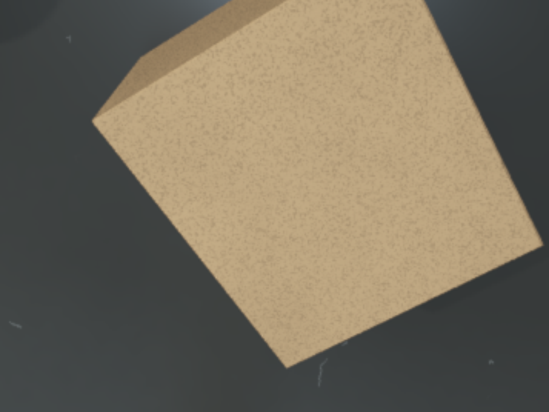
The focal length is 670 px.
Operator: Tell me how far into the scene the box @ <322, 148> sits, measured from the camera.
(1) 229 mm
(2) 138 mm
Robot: 1
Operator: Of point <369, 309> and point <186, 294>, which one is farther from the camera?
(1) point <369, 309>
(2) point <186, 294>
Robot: 2
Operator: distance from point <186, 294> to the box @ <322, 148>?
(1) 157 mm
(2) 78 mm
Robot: 1
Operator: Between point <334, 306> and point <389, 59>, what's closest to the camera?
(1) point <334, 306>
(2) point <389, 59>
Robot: 2
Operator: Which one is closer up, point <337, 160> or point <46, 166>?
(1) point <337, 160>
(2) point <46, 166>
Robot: 1
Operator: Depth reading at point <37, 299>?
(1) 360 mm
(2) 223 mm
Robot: 1
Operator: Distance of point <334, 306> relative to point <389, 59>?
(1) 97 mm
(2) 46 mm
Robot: 1
